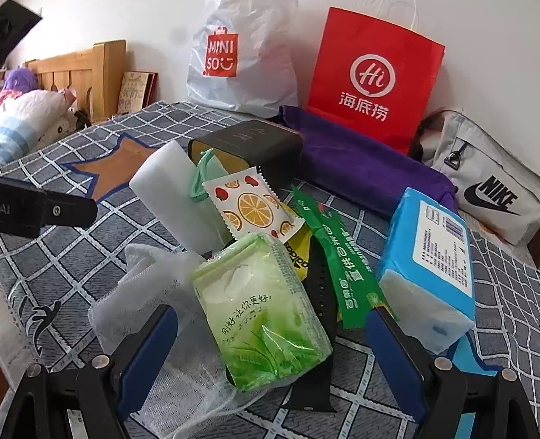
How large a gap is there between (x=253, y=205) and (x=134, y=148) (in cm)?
24.6

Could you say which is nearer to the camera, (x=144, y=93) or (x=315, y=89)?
(x=315, y=89)

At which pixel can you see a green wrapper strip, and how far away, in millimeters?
[338, 254], 181 millimeters

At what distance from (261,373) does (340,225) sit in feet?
0.44

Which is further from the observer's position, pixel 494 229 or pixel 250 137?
pixel 494 229

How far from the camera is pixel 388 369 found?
0.254 ft

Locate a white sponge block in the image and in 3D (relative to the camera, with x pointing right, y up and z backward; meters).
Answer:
[177,199], at (-0.063, 0.014, -0.170)

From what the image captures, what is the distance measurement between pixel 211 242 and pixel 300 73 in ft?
1.75

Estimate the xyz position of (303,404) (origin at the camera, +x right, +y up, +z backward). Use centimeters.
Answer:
(1.8, -10.0, -11.6)

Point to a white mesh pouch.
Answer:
[151, 288]

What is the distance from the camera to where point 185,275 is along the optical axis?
15.7 cm

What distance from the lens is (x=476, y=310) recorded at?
218mm

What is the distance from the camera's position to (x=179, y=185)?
0.17 metres

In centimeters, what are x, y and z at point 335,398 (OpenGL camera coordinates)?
(4.2, -11.5, -13.6)

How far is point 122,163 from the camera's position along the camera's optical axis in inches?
11.67

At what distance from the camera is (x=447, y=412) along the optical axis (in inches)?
1.63

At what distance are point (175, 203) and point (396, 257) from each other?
16.2 cm

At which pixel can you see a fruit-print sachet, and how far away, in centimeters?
(249, 203), 19.2 centimeters

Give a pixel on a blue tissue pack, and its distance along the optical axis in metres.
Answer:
(427, 262), 0.173 metres

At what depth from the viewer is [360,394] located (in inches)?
5.47

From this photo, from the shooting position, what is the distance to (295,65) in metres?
0.55

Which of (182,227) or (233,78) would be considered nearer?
(182,227)

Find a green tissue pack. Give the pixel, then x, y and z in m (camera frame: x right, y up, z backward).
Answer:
[262,313], at (-0.004, -0.047, -0.125)
